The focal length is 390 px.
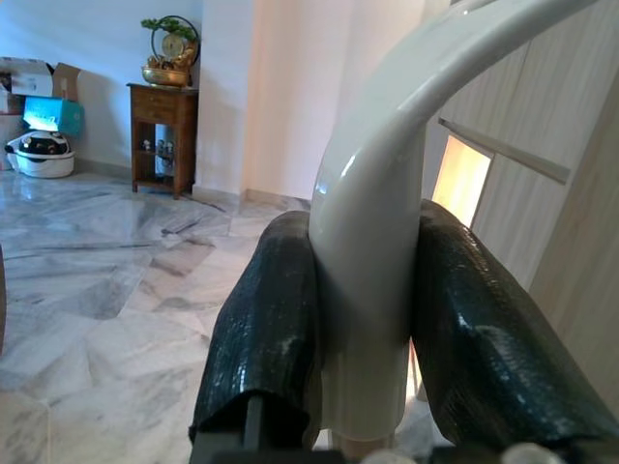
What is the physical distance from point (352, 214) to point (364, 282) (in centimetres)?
1.3

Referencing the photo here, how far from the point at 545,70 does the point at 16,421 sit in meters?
1.540

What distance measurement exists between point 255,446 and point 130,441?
1157mm

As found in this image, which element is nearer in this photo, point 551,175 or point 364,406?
point 364,406

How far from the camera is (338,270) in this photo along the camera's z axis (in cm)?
7.0

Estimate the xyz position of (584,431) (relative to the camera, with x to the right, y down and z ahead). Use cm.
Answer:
(5.4, 4.1, 7.7)

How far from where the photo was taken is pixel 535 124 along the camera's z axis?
2.814 feet

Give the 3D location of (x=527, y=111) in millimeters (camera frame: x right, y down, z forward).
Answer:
(500, -261, 903)

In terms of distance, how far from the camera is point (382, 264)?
0.226 feet

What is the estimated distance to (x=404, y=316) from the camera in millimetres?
76

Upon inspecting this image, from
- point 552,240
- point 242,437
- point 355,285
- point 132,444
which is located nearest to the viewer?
point 355,285

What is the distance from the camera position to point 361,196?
0.064 metres

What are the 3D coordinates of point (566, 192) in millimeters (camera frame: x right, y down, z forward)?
(477, -60, 731)

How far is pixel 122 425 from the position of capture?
106.1cm

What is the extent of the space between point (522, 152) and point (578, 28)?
0.256 metres

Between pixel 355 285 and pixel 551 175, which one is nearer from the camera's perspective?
pixel 355 285

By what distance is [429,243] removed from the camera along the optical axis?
0.237 feet

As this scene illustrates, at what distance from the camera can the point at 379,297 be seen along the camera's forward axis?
72 mm

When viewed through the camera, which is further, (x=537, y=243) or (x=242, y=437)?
(x=537, y=243)

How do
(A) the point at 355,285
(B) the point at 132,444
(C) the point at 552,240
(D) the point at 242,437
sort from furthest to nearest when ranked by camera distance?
(B) the point at 132,444 > (C) the point at 552,240 > (D) the point at 242,437 > (A) the point at 355,285

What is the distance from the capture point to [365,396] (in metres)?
0.086

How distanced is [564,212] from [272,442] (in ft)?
2.584
